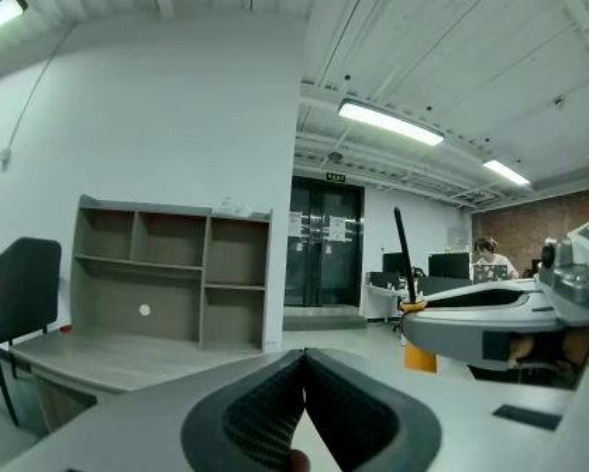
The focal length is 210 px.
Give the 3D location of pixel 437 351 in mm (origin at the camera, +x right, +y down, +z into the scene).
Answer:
(92, 73, 109)

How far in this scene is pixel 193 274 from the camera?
0.890 metres

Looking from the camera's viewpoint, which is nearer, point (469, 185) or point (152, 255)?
point (152, 255)

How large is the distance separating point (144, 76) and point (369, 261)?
4.035 metres

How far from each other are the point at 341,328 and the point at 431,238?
291.0 cm

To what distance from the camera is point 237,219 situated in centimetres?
83.9

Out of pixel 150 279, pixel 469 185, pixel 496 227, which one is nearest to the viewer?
pixel 150 279

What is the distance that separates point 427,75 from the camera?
61.87 inches

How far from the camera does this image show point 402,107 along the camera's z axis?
2.101 m

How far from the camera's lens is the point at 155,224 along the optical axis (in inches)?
34.46

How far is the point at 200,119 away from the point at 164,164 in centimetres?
29.5

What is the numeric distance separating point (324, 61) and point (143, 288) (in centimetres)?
220.2

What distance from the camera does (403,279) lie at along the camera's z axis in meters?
2.909

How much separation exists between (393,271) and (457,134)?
2231 millimetres

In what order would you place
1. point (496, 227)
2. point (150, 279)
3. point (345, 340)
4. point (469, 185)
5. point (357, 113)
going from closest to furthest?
point (150, 279)
point (357, 113)
point (345, 340)
point (469, 185)
point (496, 227)

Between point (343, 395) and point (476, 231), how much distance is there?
6.181 m

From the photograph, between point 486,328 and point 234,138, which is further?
point 234,138

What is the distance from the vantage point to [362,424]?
5.9 centimetres

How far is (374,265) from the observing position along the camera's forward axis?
392.3cm

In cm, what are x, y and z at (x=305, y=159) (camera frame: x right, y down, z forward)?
(16.9, -124.6, 337.4)

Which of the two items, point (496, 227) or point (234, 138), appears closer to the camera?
point (234, 138)

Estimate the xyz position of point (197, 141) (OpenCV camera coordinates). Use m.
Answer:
(-0.472, -0.466, 0.954)

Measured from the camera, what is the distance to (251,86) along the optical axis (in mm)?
1045
